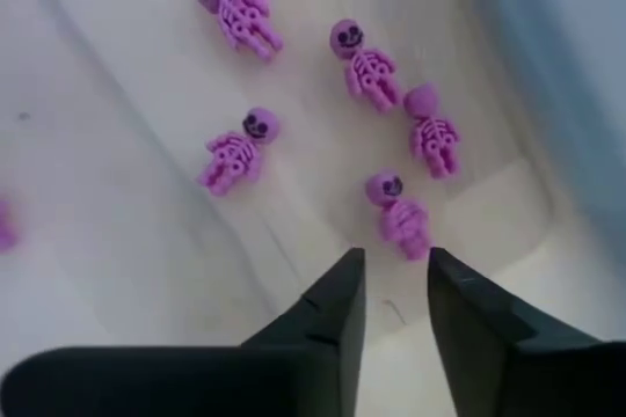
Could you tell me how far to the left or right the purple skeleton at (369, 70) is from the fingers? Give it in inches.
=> left 0.4 inches
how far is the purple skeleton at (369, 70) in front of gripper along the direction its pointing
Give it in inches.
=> about 1.9 inches
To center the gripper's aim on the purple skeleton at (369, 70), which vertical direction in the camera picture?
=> up
